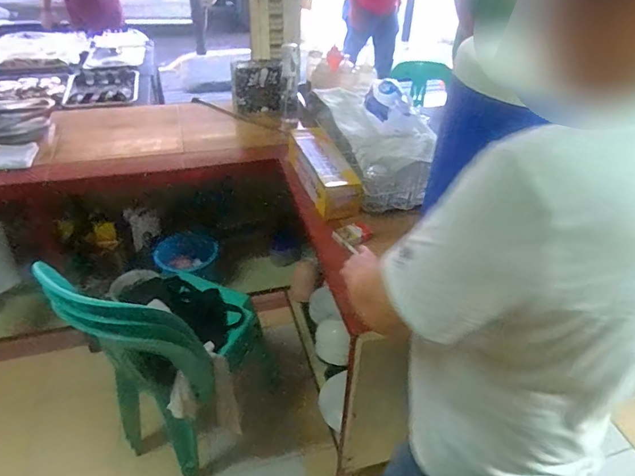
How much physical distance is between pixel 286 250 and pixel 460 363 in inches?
62.19

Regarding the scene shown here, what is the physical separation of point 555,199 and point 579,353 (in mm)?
191

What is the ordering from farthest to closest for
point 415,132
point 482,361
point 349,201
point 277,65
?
point 277,65
point 415,132
point 349,201
point 482,361

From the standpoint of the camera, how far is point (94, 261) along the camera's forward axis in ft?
6.739

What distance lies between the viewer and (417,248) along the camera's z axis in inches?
21.59

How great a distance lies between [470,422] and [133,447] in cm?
136.2

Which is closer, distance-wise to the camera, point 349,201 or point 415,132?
point 349,201

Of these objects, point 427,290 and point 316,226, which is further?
point 316,226

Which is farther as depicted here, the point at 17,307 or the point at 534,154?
the point at 17,307

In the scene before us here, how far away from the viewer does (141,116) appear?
1.748 metres

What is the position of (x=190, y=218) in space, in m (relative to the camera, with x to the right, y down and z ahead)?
(-0.604, -0.093, 2.197)

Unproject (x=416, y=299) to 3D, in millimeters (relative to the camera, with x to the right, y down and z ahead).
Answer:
(120, 74, 545)

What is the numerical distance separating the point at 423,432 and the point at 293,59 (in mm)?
1364

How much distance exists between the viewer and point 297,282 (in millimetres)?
2172

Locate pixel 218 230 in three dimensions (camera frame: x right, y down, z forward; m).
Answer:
(-0.477, -0.036, 2.220)

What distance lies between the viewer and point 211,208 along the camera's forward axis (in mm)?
2217

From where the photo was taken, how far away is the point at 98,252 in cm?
205.1

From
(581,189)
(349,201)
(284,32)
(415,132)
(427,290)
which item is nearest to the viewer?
(581,189)

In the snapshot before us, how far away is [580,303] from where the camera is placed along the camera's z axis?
449mm

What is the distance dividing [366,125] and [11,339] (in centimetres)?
175.4

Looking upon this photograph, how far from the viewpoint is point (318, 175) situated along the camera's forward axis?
129.1cm

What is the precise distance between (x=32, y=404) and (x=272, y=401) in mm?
949

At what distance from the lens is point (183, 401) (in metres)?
1.249
